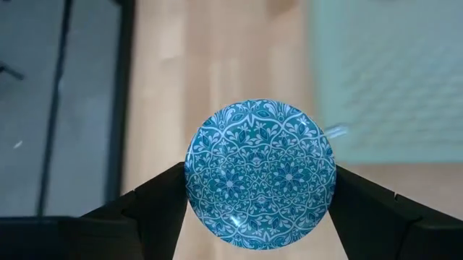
distance gripper fingertips→the blue patterned cup located at [261, 174]?
A) 2 centimeters
B) 1 centimeter
C) 8 centimeters
D) 4 centimeters
=> A
